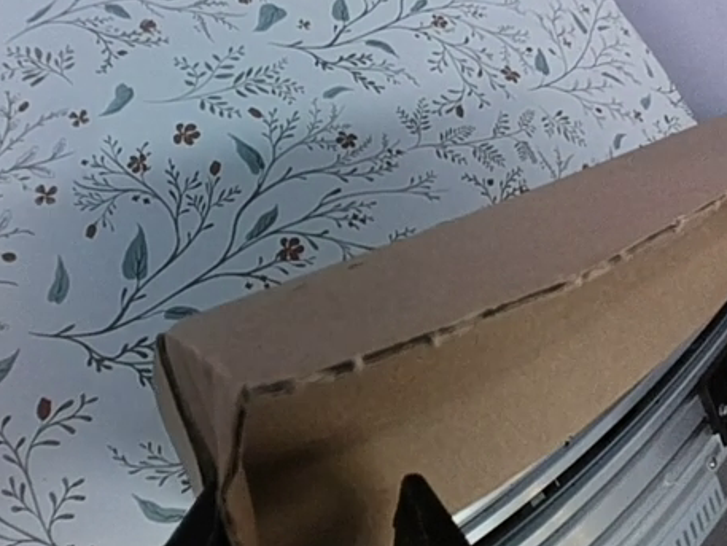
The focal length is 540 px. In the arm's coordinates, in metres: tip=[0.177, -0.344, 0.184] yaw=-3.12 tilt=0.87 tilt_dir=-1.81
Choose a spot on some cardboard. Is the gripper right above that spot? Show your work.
Cardboard: at (497, 355)
Spot straight below the gripper: (210, 458)
Gap right in the picture ≈ 0.047 m
Gap up in the picture ≈ 0.030 m
Picture right, in the arm's axes = (cos(yaw), sin(yaw)) = (cos(-3.12), sin(-3.12)) = (-1.000, -0.022)
Picture up, in the arm's axes = (-sin(yaw), cos(yaw)) = (0.022, -1.000)
Move = gap right × picture right + gap up × picture up = 0.047 × (-1.000, -0.022) + 0.030 × (0.022, -1.000) = (-0.046, -0.031) m
Target = tip + move = (0.177, -0.344) + (-0.046, -0.031) = (0.131, -0.375) m
Length of the move = √((-0.046)² + (-0.031)²) = 0.055 m
Lined up (within 0.02 m)? 0.055 ≥ 0.02, so no
